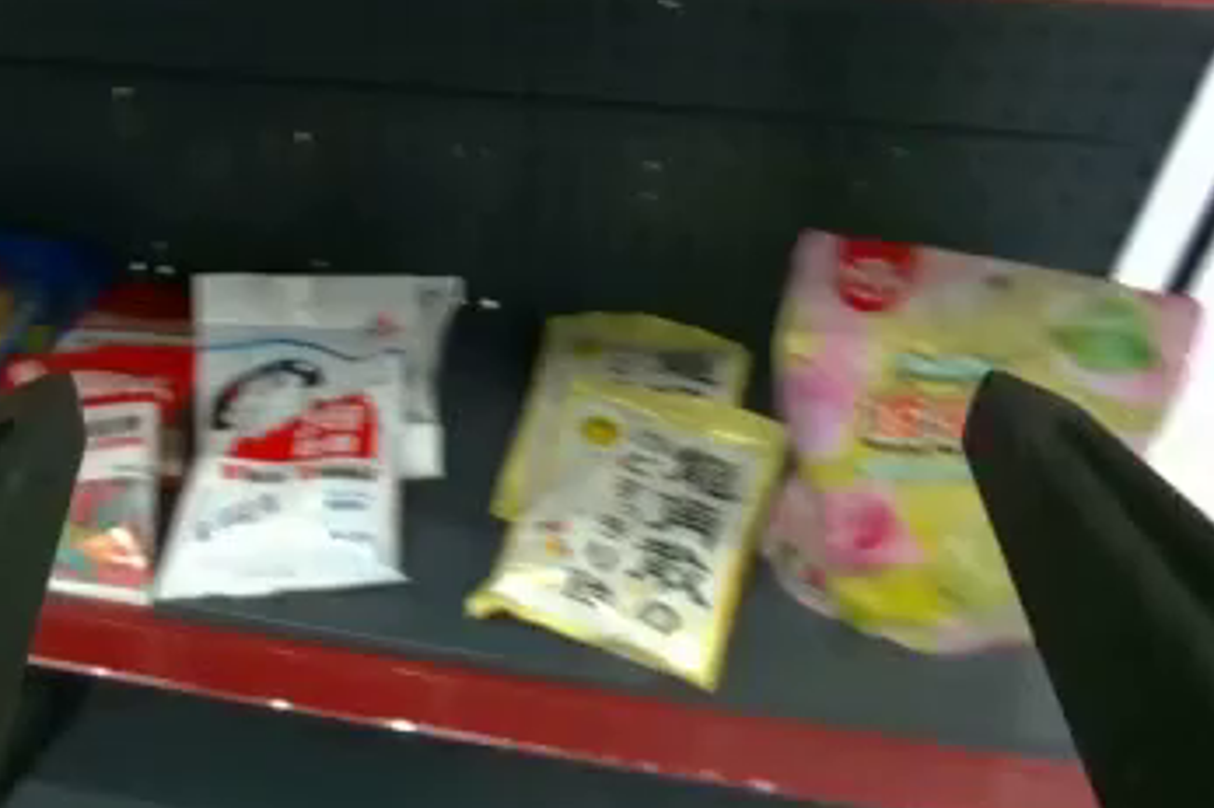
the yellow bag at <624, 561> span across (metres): 0.120
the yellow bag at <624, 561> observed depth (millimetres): 620
